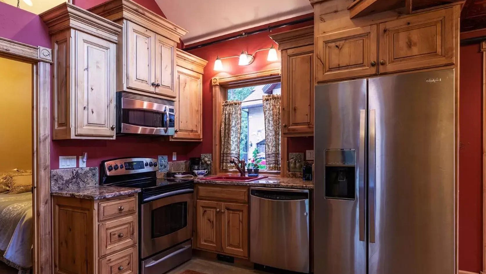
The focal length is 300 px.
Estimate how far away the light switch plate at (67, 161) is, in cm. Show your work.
Edges: (58, 162), (76, 162)
Physical span ≈ 16.2 cm
Apparent span = 76 − 58 = 18 px
Depth = focal length × physical span / apparent span = 300 × 16.2 / 18 = 270.0 cm
